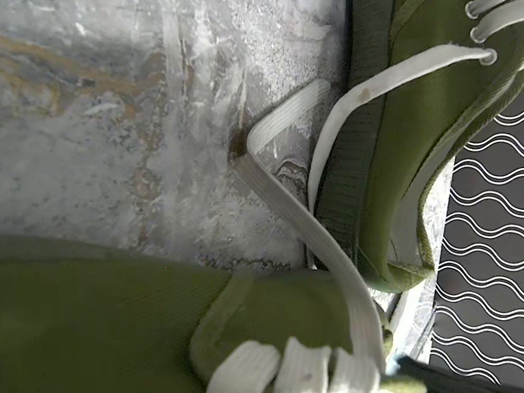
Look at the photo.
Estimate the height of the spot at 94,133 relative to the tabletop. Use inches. About 0.0 inches.
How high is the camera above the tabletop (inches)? About 4.4 inches.
